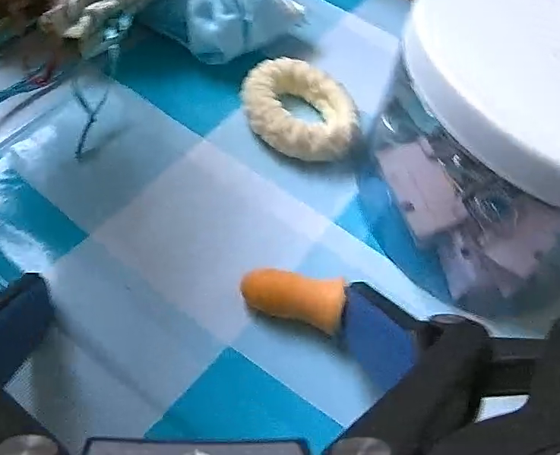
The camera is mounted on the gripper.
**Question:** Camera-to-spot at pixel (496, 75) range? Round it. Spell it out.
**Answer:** fourteen centimetres

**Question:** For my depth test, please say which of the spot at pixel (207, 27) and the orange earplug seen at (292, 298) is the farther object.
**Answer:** the spot at pixel (207, 27)

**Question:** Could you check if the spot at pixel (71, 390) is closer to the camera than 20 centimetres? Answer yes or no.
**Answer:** yes

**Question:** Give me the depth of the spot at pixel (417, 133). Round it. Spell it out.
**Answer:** sixteen centimetres

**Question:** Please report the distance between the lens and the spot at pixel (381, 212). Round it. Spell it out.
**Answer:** eighteen centimetres

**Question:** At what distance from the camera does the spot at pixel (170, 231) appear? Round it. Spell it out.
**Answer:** eighteen centimetres

